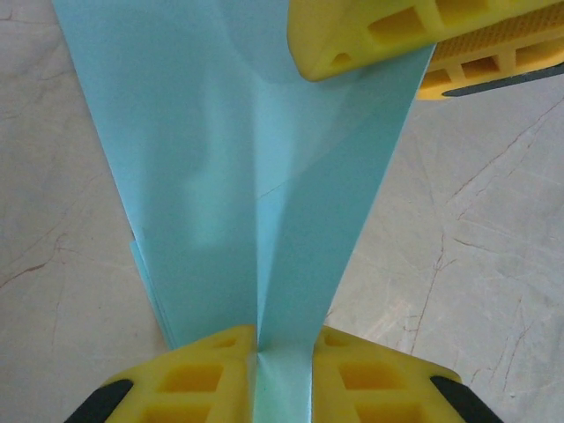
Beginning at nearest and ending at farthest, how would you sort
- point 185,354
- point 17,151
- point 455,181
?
1. point 185,354
2. point 17,151
3. point 455,181

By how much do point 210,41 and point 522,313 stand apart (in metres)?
0.148

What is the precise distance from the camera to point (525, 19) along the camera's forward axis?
0.065 m

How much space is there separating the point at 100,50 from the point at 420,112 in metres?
0.119

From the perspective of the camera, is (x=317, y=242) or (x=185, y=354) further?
(x=317, y=242)

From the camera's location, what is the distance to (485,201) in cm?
13.7

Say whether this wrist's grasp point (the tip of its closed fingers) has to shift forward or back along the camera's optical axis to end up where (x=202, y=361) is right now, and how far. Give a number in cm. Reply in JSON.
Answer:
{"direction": "back", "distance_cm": 2.2}

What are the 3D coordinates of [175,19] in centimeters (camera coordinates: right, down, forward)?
(-3.3, -6.4, 11.3)

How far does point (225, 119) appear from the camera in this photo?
0.109m

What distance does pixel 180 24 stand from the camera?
0.113 m

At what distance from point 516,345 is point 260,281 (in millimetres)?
98

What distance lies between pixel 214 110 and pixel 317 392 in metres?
0.084

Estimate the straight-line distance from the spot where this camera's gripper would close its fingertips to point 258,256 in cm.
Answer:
2.5

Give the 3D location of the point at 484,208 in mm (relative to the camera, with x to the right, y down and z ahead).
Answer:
(82, -2, 136)

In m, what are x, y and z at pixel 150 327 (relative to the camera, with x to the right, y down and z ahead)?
(-0.034, 0.031, 0.092)

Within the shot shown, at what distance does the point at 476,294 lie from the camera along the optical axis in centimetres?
12.4

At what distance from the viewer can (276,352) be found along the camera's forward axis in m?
0.092

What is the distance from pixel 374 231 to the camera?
119 mm

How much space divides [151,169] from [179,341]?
1.93 inches

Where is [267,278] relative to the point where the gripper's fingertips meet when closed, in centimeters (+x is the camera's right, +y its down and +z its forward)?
(-0.4, -1.6, 0.7)

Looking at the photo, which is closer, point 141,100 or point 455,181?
point 141,100

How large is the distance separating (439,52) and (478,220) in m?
0.080

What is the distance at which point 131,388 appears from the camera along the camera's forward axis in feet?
0.201

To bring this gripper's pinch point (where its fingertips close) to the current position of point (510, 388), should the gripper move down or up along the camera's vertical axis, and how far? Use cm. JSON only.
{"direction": "down", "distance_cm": 2.5}

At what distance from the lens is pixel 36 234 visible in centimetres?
9.0

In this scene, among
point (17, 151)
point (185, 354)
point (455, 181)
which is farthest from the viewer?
point (455, 181)
